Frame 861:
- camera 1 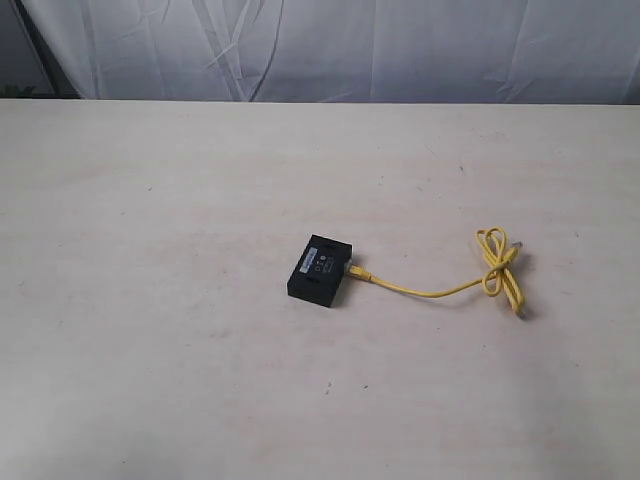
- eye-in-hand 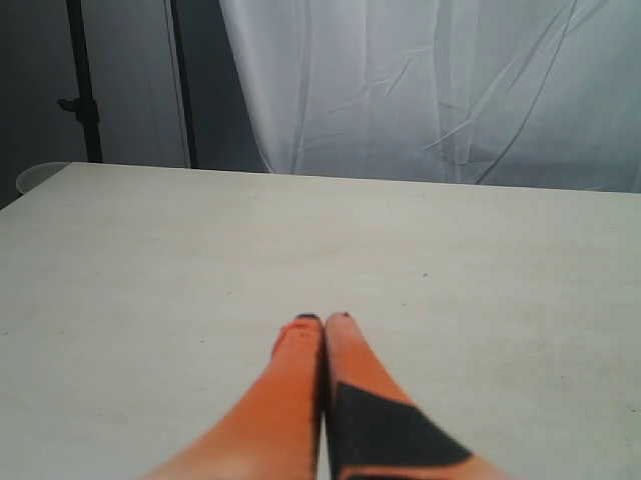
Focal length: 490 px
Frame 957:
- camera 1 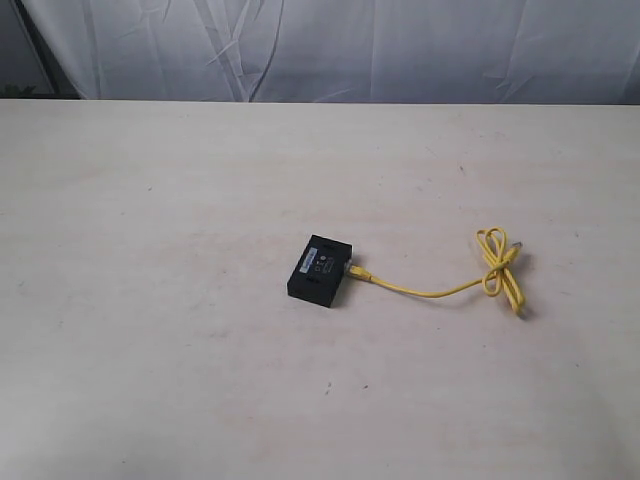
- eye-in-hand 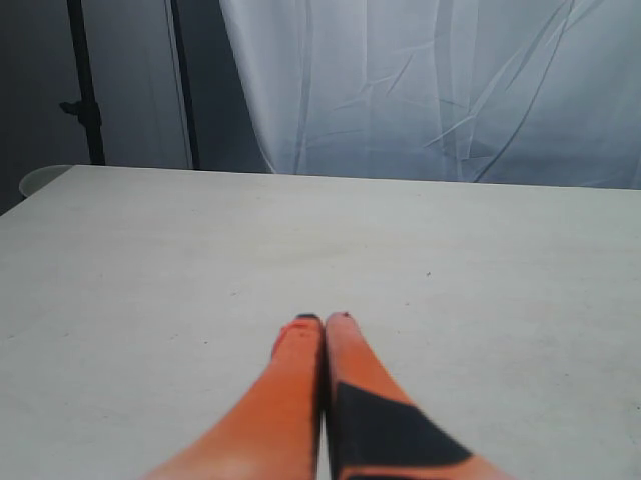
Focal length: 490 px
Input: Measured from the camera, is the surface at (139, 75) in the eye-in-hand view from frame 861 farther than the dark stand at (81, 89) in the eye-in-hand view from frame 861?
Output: Yes
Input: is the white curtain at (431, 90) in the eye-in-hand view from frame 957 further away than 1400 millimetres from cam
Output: No
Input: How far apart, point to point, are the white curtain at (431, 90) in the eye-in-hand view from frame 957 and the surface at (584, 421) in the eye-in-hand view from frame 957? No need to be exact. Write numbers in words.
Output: Five hundred five millimetres
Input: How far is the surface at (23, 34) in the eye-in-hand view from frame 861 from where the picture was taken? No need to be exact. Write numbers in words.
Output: Eight hundred ninety millimetres
